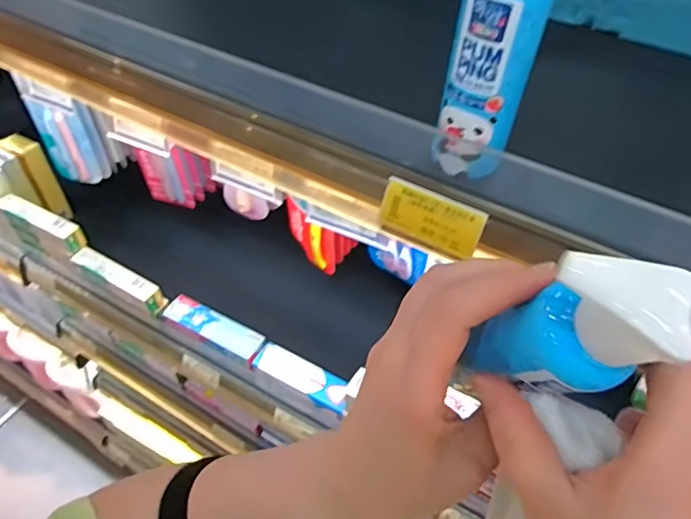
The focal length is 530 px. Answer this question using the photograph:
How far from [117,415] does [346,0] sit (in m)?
1.02

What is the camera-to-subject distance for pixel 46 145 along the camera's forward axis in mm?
817

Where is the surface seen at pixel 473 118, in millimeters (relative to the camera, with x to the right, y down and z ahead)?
(72, -79, 299)

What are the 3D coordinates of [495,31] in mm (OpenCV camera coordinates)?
(73, -111, 260)

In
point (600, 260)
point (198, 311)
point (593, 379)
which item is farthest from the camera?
point (198, 311)

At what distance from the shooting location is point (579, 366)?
7.41 inches

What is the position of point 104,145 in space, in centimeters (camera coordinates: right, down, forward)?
(-37.4, -17.7, 82.3)

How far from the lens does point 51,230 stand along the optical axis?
79.2 centimetres

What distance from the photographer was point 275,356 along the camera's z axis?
71.6 cm

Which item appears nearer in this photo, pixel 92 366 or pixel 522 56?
pixel 522 56

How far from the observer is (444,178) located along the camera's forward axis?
333 mm

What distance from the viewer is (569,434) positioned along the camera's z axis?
0.672ft

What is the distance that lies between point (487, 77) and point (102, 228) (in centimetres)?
78.7

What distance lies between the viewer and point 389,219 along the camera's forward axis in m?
0.35

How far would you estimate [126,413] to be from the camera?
122.6cm

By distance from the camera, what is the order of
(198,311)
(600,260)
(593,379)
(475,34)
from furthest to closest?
(198,311)
(475,34)
(593,379)
(600,260)

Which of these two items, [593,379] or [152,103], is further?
[152,103]

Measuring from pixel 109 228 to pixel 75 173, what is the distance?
0.353 ft

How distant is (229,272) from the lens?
97.4cm

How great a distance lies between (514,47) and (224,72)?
23.1 cm

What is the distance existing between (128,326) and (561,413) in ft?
2.70

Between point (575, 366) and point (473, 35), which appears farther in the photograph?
point (473, 35)

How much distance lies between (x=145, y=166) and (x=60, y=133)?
0.13 metres
